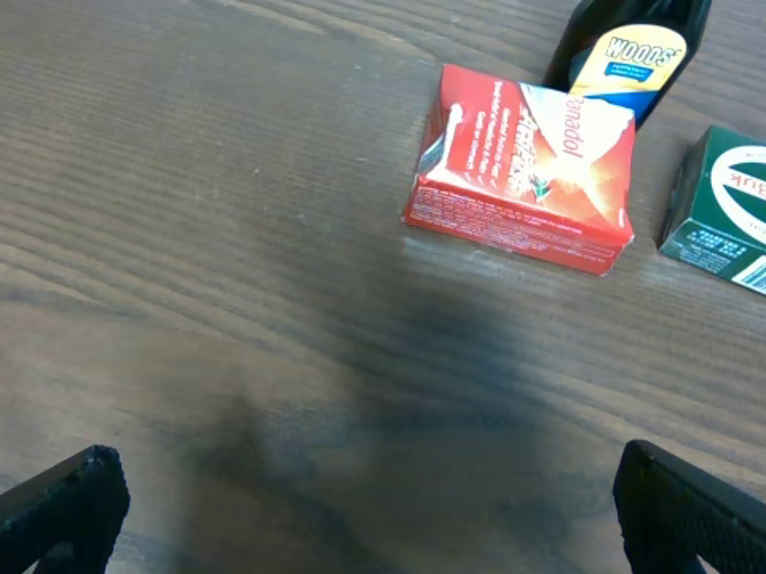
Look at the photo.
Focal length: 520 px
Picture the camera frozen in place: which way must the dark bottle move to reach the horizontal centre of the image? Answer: Left.
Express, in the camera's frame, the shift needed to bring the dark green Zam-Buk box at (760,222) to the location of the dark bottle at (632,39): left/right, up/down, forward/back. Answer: Left: 5 centimeters, up: 7 centimeters and back: 0 centimeters.
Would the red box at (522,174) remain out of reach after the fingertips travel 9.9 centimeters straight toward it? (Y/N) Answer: Y.
